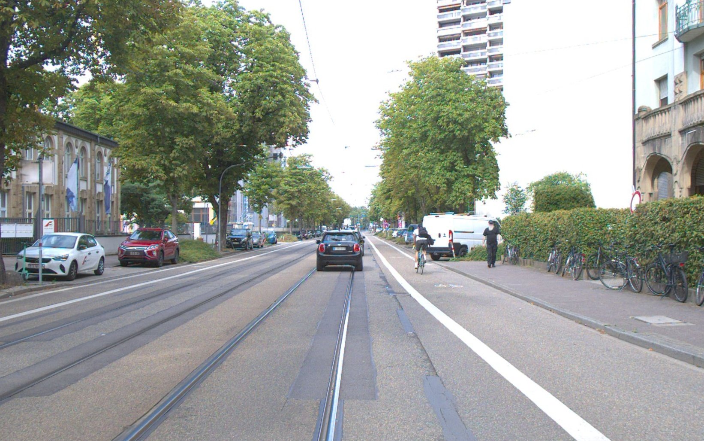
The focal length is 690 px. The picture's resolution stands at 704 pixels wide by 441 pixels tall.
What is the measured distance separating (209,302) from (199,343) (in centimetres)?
547

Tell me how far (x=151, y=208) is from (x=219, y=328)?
53203 millimetres

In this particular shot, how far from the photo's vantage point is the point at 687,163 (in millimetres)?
22431

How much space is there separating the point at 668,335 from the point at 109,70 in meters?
18.9

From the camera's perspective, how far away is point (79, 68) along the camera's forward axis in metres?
22.1

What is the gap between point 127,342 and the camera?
9.79m

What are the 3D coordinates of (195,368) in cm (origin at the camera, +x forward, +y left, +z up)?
(766, 174, -157)

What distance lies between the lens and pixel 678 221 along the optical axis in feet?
45.9

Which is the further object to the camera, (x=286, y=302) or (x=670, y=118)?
(x=670, y=118)

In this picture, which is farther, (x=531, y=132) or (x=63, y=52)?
(x=531, y=132)

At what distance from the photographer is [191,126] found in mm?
35463

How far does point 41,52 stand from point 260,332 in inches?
418

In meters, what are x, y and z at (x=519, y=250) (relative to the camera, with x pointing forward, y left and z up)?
(27.99, -6.77, -1.13)

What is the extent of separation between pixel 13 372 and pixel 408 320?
6321 mm

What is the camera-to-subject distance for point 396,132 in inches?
2316

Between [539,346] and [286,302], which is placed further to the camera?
[286,302]

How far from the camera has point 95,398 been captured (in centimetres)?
633

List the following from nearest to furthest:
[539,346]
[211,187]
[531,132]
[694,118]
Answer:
[539,346]
[694,118]
[211,187]
[531,132]

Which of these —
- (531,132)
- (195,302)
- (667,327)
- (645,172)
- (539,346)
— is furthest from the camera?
(531,132)

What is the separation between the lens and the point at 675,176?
2291cm

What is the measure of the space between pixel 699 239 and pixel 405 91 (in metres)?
48.4

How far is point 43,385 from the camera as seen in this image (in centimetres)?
689

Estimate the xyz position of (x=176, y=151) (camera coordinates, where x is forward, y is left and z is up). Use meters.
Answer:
(34.78, 8.85, 3.29)
